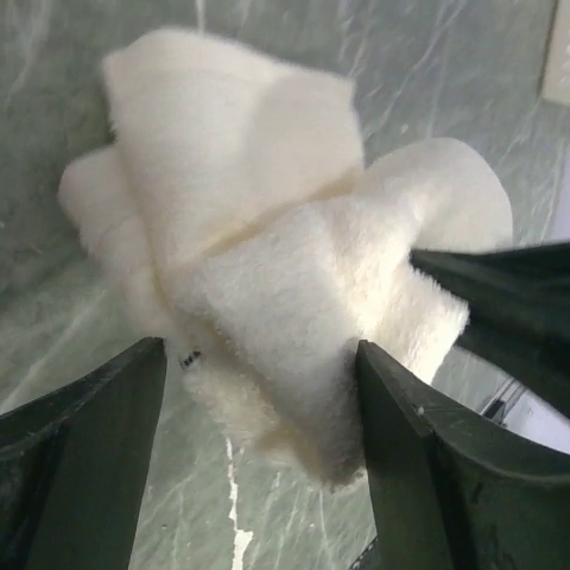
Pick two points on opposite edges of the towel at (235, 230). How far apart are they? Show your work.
Actual size ≈ 12.7 cm
Edges: (93, 153), (449, 348)
Size in pixels = √((449 - 93)² + (348 - 153)²) = 406 px
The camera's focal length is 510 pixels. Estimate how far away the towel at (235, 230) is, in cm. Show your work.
Distance = focal length × actual size / size in pixels = 510 × 12.7 / 406 = 16.0 cm
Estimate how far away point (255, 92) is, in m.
0.18
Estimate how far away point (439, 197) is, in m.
0.18
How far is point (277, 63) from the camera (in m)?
0.21
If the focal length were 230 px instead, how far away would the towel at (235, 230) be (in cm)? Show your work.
Distance = focal length × actual size / size in pixels = 230 × 12.7 / 406 = 7.2 cm
